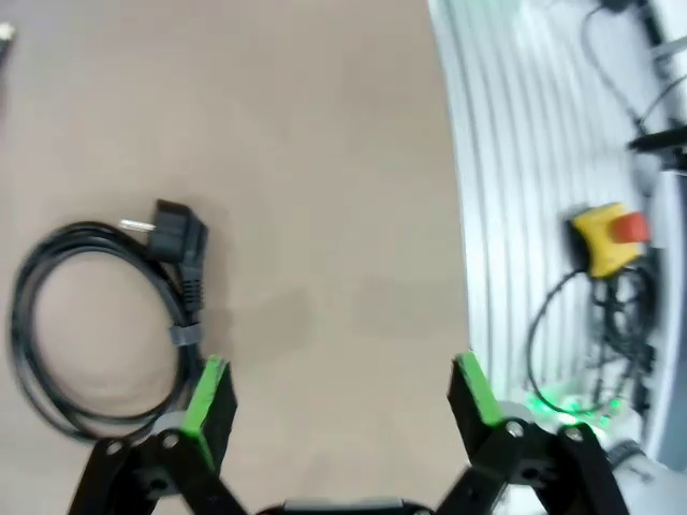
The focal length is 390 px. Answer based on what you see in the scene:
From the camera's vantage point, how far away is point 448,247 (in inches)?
10.73

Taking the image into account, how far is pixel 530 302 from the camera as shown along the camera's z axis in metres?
0.458

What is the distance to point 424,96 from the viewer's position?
263 mm

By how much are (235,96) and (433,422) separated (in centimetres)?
27.8

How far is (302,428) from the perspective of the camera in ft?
0.857

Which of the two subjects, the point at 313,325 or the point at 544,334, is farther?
the point at 544,334

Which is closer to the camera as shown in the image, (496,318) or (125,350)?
(125,350)

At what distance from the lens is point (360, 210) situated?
0.259 m

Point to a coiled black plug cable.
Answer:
(188, 283)

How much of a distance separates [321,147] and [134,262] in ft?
0.470

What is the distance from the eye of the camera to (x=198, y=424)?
3.93 inches

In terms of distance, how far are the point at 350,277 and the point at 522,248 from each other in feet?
0.957

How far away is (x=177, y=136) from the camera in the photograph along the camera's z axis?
23.4 centimetres

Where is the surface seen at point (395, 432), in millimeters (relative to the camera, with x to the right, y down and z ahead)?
(41, 127, 275)

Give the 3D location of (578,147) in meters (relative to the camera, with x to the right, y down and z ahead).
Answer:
(0.335, -0.167, 0.462)

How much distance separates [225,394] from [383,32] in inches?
10.40

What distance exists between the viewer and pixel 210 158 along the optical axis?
23.9cm
